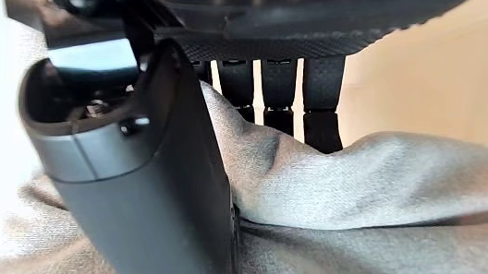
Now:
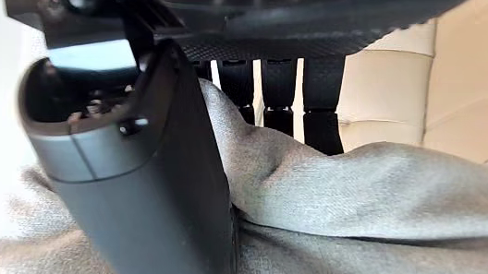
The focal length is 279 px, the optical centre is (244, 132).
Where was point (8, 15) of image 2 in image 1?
on the gripper
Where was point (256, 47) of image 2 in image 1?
on the gripper
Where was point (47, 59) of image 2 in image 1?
on the gripper
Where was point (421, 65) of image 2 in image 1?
hidden
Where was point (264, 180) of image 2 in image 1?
moved
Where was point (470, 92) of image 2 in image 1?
hidden
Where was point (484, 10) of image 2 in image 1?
hidden
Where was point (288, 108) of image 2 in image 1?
on the gripper
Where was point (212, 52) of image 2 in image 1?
on the gripper
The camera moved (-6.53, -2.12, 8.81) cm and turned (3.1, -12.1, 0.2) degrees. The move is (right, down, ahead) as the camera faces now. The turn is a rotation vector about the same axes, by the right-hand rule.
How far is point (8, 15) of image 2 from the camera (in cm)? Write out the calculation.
Match in image 1: it moves with the camera, so can't triangulate
Estimated depth ≈ 4.8 cm
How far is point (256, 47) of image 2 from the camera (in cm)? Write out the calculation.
Match in image 1: it moves with the camera, so can't triangulate
Estimated depth ≈ 7.1 cm
